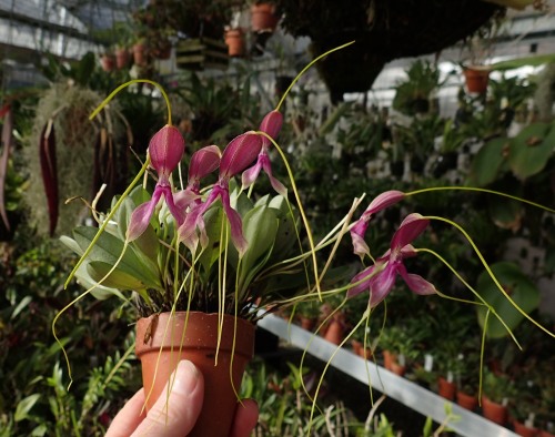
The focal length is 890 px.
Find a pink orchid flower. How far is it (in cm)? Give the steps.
Position in the image: (222, 192)
Opposite edges: (193, 252), (251, 131)
Apparent span = sqrt((251 - 193)^2 + (252 - 131)^2) = 134 px
Actual span ≈ 6.4 cm
Depth = focal length * actual span / apparent span = 890 * 6.4 / 134 = 42.5 cm
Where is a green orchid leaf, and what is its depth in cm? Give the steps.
Position in the image: (113, 253)
Opposite edges: (74, 230), (160, 284)
Apparent span = sqrt((160 - 74)^2 + (284 - 230)^2) = 102 px
Actual span ≈ 5.4 cm
Depth = focal length * actual span / apparent span = 890 * 5.4 / 102 = 47.1 cm
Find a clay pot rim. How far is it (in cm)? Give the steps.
Position in the image: (195, 343)
Opposite edges: (137, 332), (253, 334)
Apparent span = sqrt((253 - 137)^2 + (334 - 332)^2) = 116 px
Actual span ≈ 6.2 cm
Depth = focal length * actual span / apparent span = 890 * 6.2 / 116 = 47.6 cm
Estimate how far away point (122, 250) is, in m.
0.470
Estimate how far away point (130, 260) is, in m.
0.476
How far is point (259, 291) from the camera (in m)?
0.503
